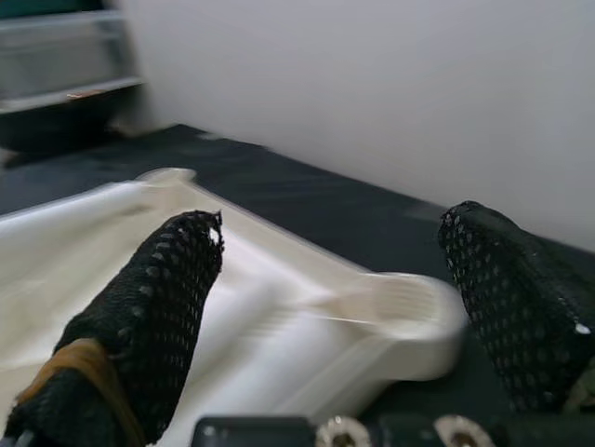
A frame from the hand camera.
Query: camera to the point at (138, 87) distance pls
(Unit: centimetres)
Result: 81.4
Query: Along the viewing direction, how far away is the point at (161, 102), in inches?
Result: 30.4
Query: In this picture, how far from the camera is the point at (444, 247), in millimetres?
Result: 98
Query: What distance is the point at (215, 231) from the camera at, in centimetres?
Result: 9.5
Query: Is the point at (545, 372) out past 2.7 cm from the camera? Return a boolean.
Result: True
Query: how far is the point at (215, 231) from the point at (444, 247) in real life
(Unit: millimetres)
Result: 60
